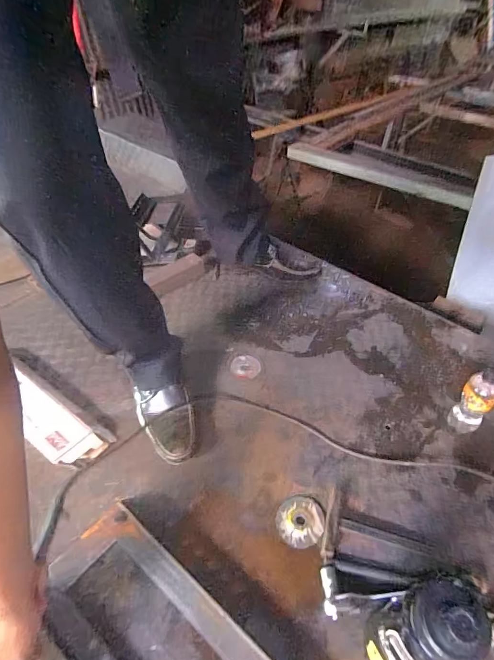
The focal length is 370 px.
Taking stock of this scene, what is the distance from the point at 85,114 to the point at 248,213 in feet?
1.904

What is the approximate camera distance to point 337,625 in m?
0.507

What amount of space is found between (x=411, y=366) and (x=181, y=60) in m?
0.756

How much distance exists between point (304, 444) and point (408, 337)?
1.359 ft

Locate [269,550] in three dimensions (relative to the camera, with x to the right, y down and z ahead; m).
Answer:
(0.039, 0.365, 0.588)

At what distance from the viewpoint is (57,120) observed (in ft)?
1.351

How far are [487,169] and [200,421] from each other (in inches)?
59.83

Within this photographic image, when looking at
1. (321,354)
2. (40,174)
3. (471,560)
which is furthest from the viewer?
(321,354)

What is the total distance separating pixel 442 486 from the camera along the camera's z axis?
646 mm

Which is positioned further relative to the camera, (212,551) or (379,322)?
(379,322)

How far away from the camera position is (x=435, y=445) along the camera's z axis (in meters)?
0.700

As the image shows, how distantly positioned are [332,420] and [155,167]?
1141 mm

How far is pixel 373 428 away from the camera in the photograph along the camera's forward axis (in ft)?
2.412

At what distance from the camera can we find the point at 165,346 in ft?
2.277

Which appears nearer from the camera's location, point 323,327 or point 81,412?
point 81,412

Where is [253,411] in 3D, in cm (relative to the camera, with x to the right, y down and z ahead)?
(1.8, 17.4, 76.9)

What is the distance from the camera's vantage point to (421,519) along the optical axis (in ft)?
1.974

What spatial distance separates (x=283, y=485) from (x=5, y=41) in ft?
2.208

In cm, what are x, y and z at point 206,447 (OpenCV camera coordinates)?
(-7.5, 23.3, 72.3)

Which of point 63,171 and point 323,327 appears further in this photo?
point 323,327

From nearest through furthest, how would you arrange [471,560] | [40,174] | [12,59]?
[12,59]
[40,174]
[471,560]

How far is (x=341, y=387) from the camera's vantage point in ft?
2.667

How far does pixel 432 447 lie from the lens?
0.697m
